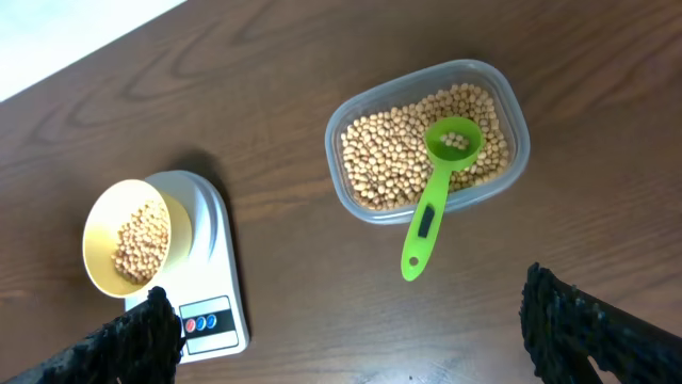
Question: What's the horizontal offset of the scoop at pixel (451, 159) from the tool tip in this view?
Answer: Right: 9.2 centimetres

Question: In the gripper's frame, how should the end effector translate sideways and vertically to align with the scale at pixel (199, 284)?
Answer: Left: 15.7 centimetres and down: 18.6 centimetres

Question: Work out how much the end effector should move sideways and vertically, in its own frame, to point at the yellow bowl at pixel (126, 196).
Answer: Left: 23.7 centimetres and down: 9.4 centimetres

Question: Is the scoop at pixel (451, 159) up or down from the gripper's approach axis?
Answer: Down

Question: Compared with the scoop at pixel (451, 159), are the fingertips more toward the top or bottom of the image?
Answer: Bottom

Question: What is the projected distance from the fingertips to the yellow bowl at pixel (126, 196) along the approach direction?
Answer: 27.0 centimetres

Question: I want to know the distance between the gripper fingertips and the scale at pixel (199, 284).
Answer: 33.8 centimetres

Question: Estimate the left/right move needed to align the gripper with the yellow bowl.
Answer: Left: 23.7 centimetres

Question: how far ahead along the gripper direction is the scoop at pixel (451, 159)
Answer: 19.8 centimetres

